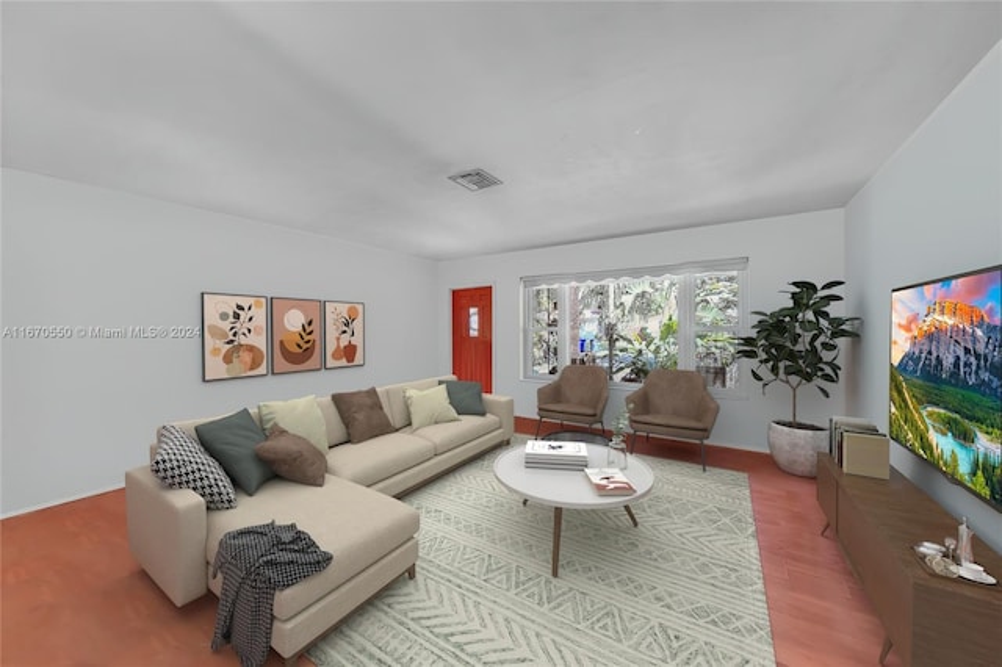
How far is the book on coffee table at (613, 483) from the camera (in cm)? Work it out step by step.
Endpoints: (584, 470), (635, 492)
Physical size: about 33.3 cm
Size in the image = sqrt((635 - 584)^2 + (492 - 470)^2) = 56 px
Focal length: about 370 px
Depth = focal length * physical size / size in the image = 370 * 33.3 / 56 = 220.0 cm
